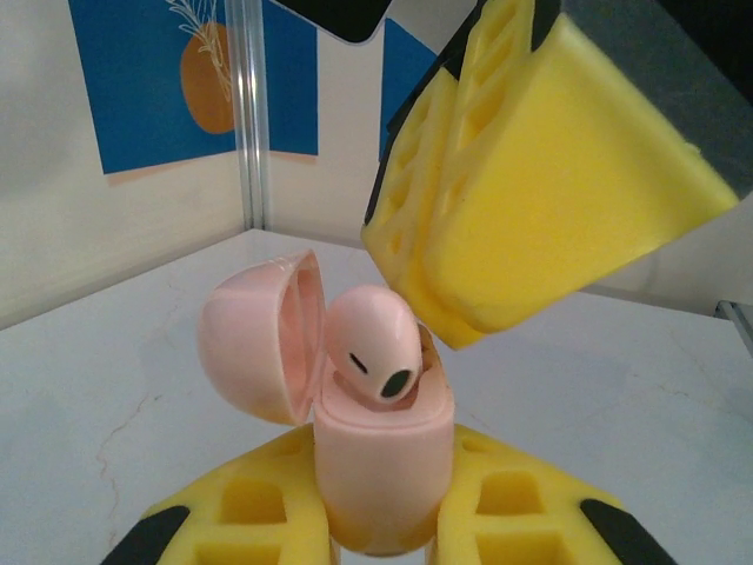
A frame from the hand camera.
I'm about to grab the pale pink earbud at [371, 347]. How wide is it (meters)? Around 0.014 meters.
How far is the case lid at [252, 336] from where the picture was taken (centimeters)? Around 6.1 centimeters.
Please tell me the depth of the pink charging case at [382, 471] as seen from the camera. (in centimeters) Around 5.9 centimeters.
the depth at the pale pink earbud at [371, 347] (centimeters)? Around 6.1 centimeters.
